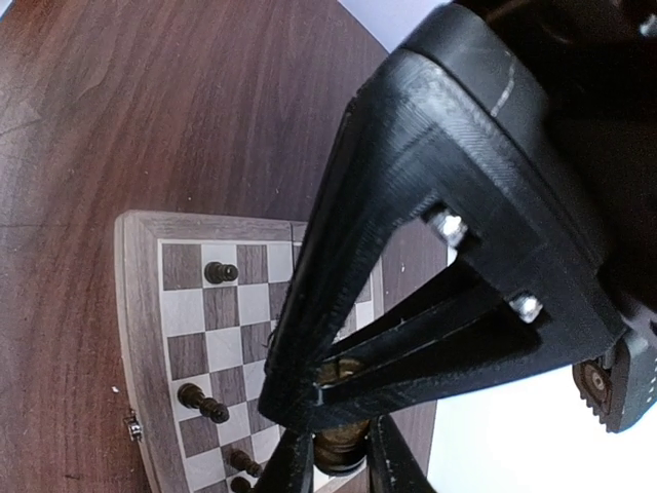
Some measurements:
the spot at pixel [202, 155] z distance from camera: 26.3 cm
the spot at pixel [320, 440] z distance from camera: 8.2 cm
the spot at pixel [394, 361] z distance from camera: 7.3 cm
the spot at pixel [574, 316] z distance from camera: 4.7 cm
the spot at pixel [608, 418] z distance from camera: 8.4 cm
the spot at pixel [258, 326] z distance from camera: 26.4 cm
